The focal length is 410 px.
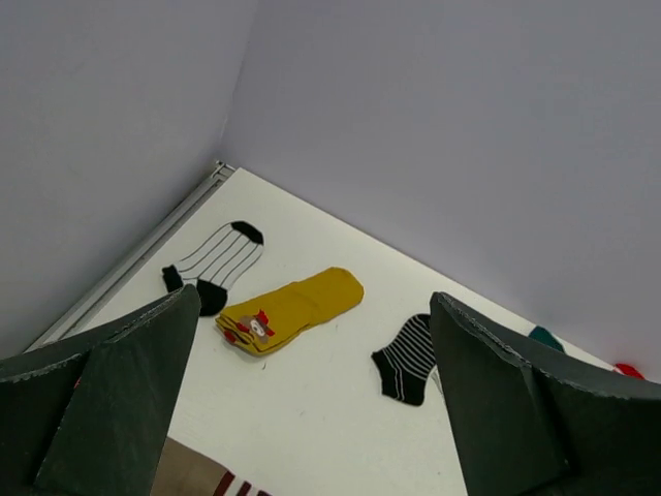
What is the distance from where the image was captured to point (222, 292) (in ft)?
1.950

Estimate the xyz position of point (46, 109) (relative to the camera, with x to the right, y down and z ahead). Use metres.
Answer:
(-0.233, -0.117, 0.331)

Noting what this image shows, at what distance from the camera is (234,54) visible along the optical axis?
2.147ft

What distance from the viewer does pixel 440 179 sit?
74.4 cm

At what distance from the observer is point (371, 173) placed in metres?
0.774

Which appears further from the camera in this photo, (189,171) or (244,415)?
(189,171)

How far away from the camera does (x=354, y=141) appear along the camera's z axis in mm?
745

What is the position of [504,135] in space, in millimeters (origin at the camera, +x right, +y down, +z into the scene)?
(292, -191, 669)

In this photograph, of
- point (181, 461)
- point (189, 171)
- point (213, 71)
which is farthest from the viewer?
point (189, 171)

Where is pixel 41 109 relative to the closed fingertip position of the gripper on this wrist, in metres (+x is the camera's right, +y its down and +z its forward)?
(-0.228, -0.133, 0.176)

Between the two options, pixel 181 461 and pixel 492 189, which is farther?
pixel 492 189

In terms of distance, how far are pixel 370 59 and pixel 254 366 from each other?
50.8 centimetres

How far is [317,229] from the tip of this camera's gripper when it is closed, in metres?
0.655

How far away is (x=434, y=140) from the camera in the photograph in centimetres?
70.4

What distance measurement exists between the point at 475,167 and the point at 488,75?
0.155m

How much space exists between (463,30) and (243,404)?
0.610 meters

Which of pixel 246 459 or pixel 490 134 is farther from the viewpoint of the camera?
pixel 490 134

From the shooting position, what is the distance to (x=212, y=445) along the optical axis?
45.7 centimetres

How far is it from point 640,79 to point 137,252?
784mm

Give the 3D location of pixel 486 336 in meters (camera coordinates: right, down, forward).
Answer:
(0.039, 0.021, 0.100)

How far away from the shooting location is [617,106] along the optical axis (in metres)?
0.601

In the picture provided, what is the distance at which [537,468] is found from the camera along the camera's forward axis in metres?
0.073

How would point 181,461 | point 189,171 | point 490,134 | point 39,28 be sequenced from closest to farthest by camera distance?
point 39,28
point 181,461
point 490,134
point 189,171

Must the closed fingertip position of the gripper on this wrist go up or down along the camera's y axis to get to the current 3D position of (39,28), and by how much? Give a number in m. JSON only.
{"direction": "up", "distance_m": 0.178}

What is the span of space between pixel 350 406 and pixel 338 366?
0.061m

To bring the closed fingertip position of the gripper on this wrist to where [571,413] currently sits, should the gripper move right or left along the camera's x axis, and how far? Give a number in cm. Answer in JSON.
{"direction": "right", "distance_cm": 4.4}

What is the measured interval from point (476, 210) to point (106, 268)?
0.635 meters
